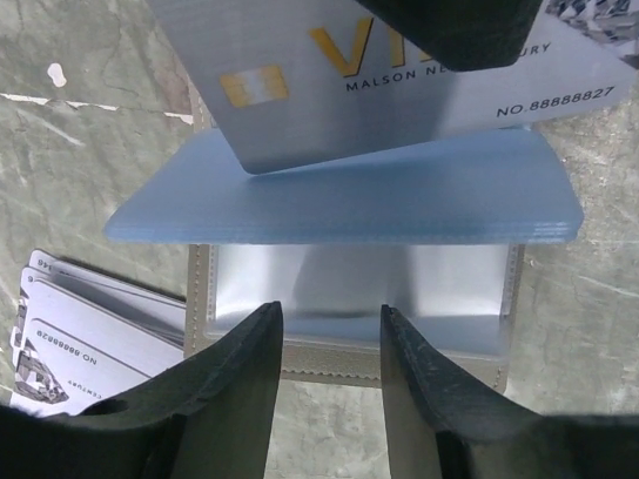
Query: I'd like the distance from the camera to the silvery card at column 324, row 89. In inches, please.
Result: Around 3.8 inches
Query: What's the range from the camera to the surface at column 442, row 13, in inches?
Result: Around 2.9 inches
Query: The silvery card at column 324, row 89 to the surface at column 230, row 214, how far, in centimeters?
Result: Around 3.1 centimeters
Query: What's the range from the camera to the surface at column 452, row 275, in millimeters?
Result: Around 142 millimeters
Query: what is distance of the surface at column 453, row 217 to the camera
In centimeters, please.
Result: Around 9.3 centimeters
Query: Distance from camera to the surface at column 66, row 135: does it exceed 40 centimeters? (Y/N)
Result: N
